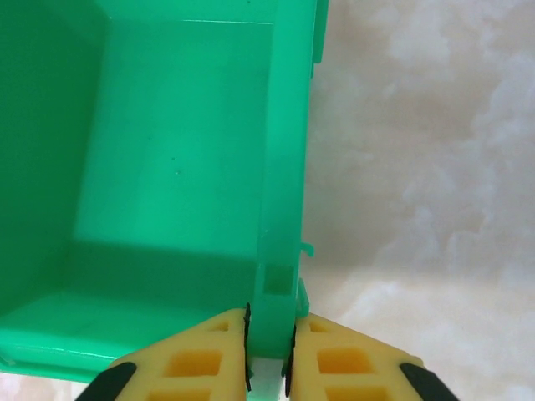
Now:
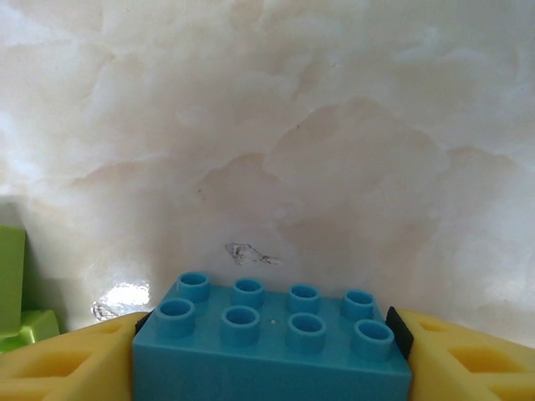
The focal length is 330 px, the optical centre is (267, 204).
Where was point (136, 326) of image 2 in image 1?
on the gripper
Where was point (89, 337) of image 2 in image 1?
on the gripper
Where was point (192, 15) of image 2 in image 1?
out of view
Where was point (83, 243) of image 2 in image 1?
out of view
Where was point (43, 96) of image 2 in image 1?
out of view
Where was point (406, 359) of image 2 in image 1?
on the gripper
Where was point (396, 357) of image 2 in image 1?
on the gripper
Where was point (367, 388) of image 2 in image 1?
out of view
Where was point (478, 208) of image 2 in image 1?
out of view
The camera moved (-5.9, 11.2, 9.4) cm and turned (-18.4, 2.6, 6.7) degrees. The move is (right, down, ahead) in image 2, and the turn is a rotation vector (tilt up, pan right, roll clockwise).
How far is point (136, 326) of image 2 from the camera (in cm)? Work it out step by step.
Match in image 1: it moves with the camera, so can't triangulate
Estimated depth ≈ 8.1 cm
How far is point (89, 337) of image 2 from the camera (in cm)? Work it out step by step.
Match in image 1: it moves with the camera, so can't triangulate
Estimated depth ≈ 7.4 cm
